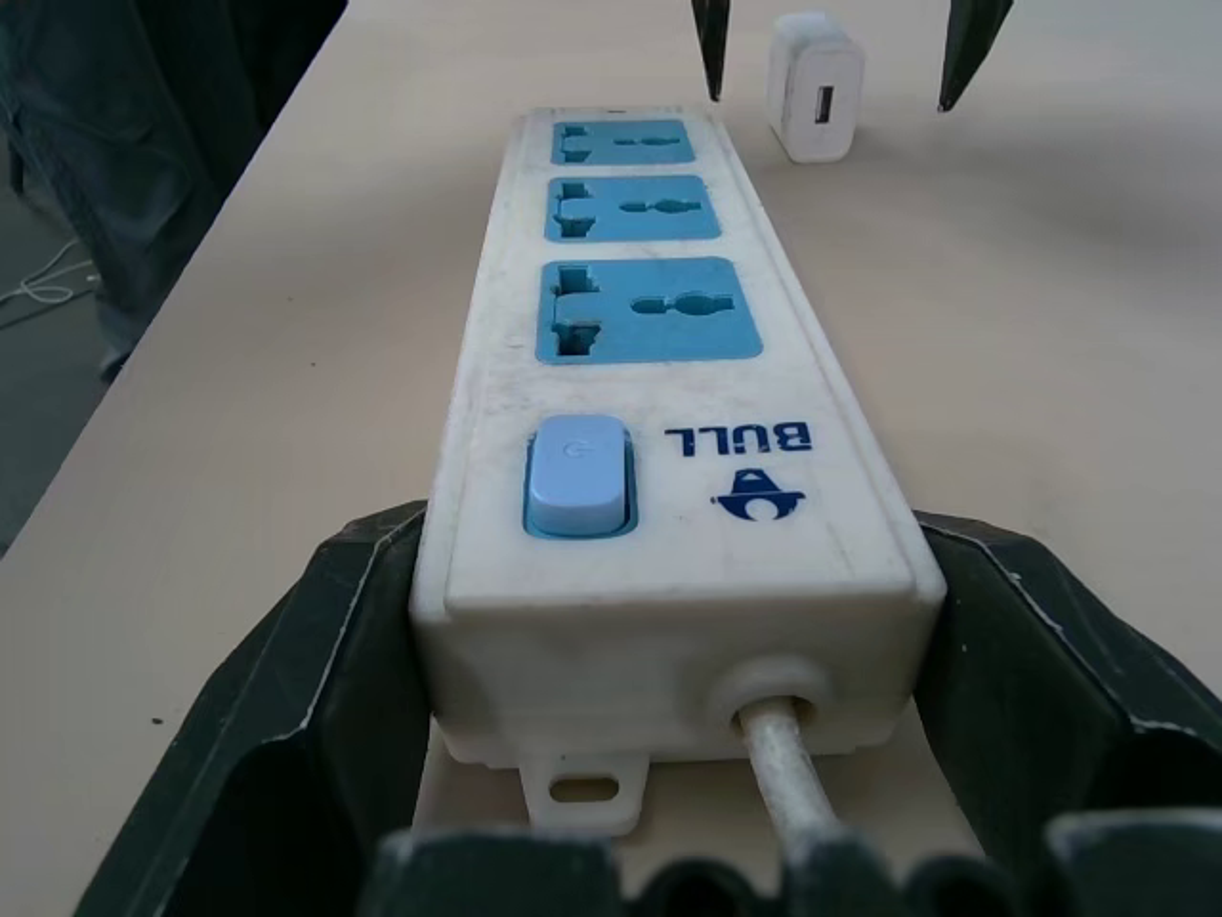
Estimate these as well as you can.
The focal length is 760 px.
1. Tell me the width of the blue switch in the real world. A rough figure will do.
1 centimetre.
2. What's the as-the-crow-flies distance from the charger to the blue switch?
(A) 19 centimetres (B) 5 centimetres (C) 3 centimetres (D) 10 centimetres
(A) 19 centimetres
3. hey which is further back, the charger or the blue switch
(A) the charger (B) the blue switch
(A) the charger
